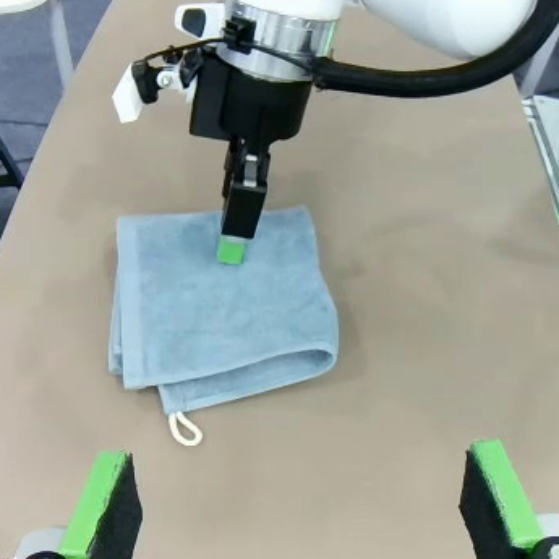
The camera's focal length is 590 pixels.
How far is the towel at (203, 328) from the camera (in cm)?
51.9
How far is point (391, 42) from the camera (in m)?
0.775
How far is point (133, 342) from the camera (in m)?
0.484
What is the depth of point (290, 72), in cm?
40.2
